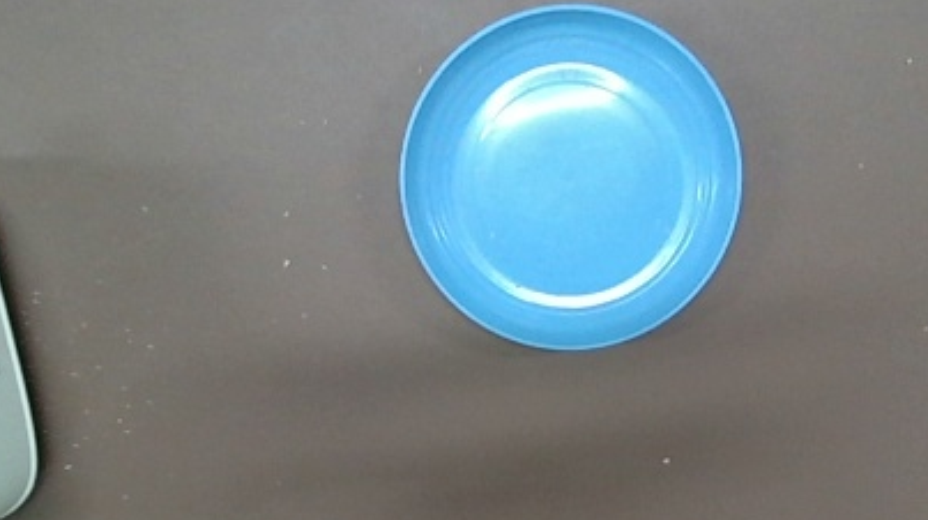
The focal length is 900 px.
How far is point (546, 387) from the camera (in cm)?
56.6
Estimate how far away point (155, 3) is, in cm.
51.3
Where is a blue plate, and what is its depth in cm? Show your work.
Location: (572, 162)
Edges: (571, 5), (571, 348)
Span in the image = 348 − 5 = 343 px
Actual span ≈ 19.8 cm
Distance from the camera = focal length × actual span ÷ span in the image = 900 × 19.8 ÷ 343 = 52.0 cm
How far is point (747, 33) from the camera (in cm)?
52.3
